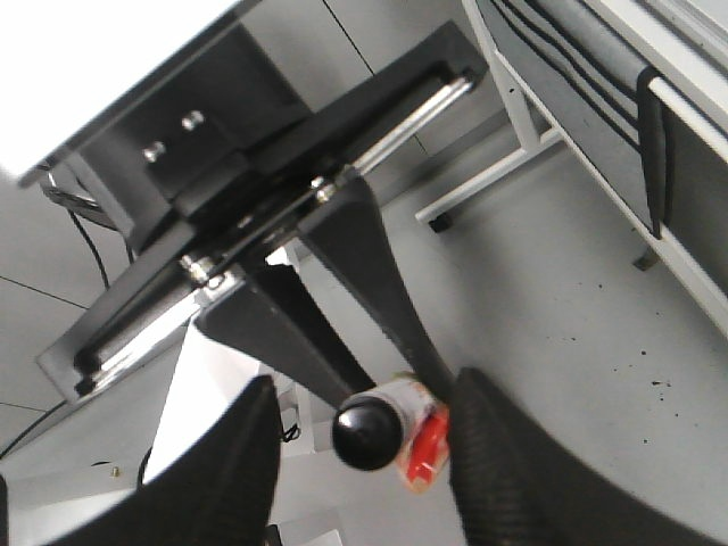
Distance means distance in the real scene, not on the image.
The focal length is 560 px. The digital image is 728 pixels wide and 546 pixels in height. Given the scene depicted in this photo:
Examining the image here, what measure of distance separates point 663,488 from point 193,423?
2.624ft

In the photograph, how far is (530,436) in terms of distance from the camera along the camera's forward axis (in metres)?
0.086

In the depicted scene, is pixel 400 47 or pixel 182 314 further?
pixel 400 47

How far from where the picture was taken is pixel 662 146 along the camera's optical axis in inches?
19.60

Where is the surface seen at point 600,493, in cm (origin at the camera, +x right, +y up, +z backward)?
(2.9, -2.9, -7.1)

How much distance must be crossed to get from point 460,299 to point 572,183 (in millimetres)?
342

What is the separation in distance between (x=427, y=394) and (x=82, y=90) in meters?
0.112

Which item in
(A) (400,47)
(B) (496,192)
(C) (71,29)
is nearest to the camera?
(C) (71,29)

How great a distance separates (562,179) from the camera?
1199 mm

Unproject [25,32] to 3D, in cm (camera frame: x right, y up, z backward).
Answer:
(-7.6, 5.1, -12.4)

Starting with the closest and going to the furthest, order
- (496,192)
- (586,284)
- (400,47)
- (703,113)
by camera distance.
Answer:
(703,113), (400,47), (586,284), (496,192)

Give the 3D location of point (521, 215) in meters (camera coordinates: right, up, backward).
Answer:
(0.332, 0.099, -1.210)

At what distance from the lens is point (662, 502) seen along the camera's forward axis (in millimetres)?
905

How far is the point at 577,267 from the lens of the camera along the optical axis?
1.114m

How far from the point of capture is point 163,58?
13.5cm

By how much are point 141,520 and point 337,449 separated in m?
0.056

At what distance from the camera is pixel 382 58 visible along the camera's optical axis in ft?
3.276

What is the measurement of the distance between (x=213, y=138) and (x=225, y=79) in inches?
0.74

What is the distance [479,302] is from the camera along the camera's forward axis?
117.7cm

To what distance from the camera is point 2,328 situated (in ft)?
4.185

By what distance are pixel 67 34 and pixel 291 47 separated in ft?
2.813

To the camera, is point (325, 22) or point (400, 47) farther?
point (400, 47)

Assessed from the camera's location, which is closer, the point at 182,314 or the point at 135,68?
the point at 135,68
